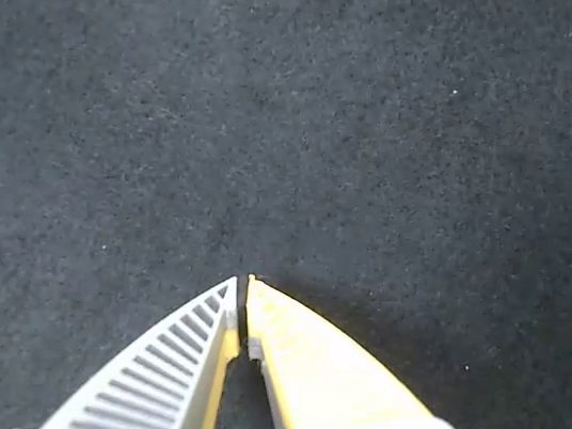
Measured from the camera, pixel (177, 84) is 14 centimeters away.
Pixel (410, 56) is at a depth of 14 centimeters.
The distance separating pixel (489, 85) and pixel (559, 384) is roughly 8 centimeters.
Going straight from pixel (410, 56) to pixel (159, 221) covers 9 centimeters.
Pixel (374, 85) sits 14 centimeters from the camera.
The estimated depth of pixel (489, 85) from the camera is 14 centimeters.
